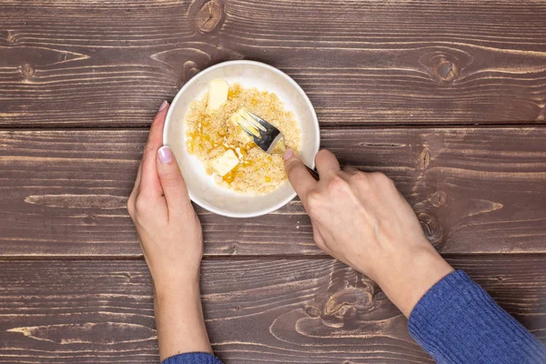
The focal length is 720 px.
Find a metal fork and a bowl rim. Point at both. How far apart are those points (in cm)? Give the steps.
Metal fork: pixel (265, 135), depth ~ 70.4 cm
Bowl rim: pixel (256, 65), depth ~ 69.7 cm
Offset in the image plane ~ 6.8 cm
Depth offset = 70.4 - 69.7 = 0.7 cm
Distance = sqrt(offset in the image plane**2 + depth offset**2) = sqrt(6.8**2 + 0.7**2) = 6.8 cm
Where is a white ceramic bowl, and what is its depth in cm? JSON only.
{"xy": [196, 167], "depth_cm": 73.5}
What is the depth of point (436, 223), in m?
0.74
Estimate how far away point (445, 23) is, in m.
0.73
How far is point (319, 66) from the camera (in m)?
0.72
